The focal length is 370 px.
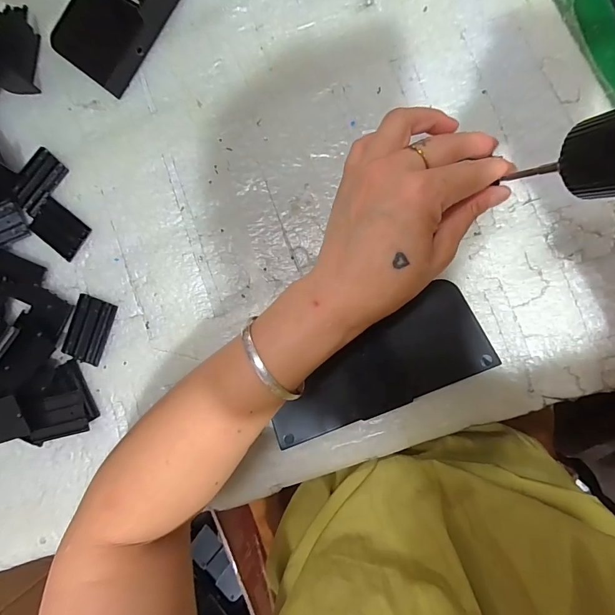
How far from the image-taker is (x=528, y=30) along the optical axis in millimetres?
273

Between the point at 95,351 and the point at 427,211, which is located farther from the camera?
the point at 95,351

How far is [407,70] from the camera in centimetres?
28.6

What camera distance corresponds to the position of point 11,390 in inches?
12.08

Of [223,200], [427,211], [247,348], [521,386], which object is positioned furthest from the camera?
[223,200]

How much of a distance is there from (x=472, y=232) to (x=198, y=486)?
255 mm

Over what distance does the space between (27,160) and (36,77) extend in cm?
7.9

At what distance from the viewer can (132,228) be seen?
319 mm

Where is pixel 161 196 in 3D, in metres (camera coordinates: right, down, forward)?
(-0.125, -0.095, 0.314)

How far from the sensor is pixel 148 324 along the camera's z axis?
12.34 inches

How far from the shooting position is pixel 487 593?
0.187 m

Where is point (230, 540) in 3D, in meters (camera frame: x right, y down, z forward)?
(-0.133, 0.402, 0.647)

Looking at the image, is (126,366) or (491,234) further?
(126,366)

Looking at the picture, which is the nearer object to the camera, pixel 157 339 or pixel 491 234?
pixel 491 234

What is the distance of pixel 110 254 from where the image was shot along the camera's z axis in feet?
1.052

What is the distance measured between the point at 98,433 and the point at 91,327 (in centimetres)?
9.1

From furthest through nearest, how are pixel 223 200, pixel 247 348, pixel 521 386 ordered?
pixel 223 200 → pixel 521 386 → pixel 247 348

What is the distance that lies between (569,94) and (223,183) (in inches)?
10.70

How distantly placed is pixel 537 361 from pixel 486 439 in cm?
12.6

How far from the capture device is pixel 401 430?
281 mm

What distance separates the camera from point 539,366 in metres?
0.266

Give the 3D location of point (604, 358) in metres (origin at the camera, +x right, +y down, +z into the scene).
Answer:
(0.211, 0.036, 0.261)

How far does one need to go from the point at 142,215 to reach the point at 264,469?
23.6cm
